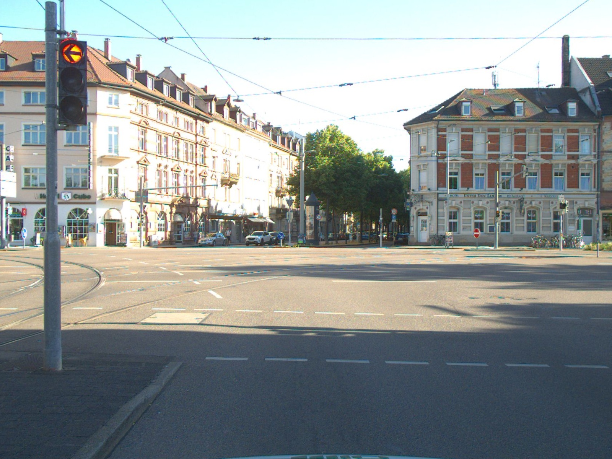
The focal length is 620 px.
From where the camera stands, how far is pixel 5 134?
2243 inches

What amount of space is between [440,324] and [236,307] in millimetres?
3621

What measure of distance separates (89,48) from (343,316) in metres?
5.88

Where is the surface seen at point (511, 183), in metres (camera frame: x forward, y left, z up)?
(58.01, -19.38, 4.16)

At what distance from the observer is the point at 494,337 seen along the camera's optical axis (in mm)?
8684

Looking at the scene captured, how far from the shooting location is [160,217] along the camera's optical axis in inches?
2586

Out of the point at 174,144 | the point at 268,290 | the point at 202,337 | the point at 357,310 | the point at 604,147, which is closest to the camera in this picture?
the point at 202,337

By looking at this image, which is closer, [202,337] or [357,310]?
[202,337]

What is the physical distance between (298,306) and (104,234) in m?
49.7

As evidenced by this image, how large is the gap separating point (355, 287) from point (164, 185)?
2132 inches

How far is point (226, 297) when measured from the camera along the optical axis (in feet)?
41.3

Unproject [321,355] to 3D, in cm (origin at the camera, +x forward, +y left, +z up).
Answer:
(731, -19, -142)

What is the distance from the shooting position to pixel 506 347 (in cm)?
798

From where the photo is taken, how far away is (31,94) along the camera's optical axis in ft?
188

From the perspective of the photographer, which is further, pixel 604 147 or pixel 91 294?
pixel 604 147

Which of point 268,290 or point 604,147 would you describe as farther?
point 604,147

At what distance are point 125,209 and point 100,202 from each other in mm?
2490

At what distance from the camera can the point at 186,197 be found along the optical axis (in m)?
71.0

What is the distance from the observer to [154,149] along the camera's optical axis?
63.6 m

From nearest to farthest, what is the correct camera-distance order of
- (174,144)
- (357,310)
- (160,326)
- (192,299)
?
1. (160,326)
2. (357,310)
3. (192,299)
4. (174,144)

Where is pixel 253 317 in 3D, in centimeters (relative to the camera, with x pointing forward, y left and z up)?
(995, 85, -135)

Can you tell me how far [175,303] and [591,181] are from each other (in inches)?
2180

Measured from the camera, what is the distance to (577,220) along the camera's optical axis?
57.9 m
